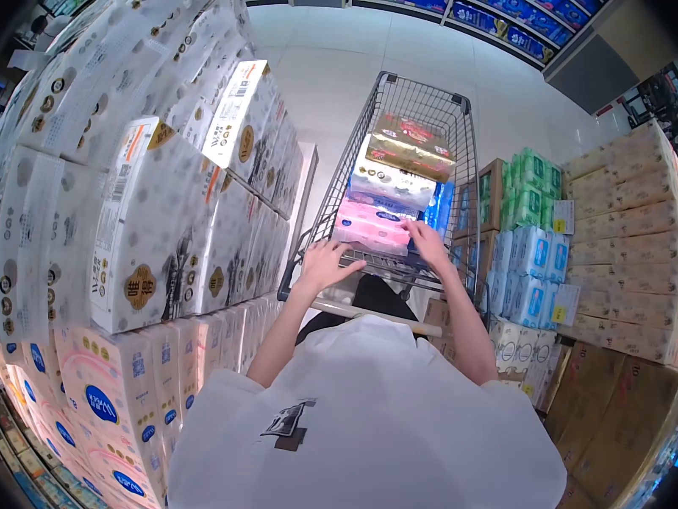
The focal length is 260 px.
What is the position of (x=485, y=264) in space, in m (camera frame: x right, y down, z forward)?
(0.654, 0.043, 1.029)

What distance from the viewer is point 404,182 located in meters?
0.76

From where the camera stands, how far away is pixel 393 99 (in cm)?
91.3

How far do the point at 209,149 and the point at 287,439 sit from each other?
621 millimetres

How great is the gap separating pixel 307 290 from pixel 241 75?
23.74 inches

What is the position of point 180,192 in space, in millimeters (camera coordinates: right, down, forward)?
(-284, -113, 396)

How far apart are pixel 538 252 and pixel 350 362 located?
788mm

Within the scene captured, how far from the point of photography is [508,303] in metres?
0.82

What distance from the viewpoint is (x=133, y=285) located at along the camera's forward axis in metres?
0.31

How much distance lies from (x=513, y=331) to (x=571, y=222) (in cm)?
49.5

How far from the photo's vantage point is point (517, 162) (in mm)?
891

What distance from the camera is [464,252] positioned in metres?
1.30

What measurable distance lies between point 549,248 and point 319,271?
2.705 feet

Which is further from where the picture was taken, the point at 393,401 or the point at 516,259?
the point at 516,259

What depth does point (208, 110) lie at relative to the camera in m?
0.52

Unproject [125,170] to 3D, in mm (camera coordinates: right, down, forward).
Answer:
(-321, -129, 278)

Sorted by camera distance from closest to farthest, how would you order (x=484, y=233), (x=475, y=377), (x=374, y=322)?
1. (x=475, y=377)
2. (x=374, y=322)
3. (x=484, y=233)

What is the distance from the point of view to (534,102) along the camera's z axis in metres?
1.54

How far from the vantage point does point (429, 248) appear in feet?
1.80

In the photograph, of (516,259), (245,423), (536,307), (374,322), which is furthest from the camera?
(516,259)

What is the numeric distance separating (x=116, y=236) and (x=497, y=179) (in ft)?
4.38

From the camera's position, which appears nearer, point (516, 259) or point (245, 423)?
point (245, 423)
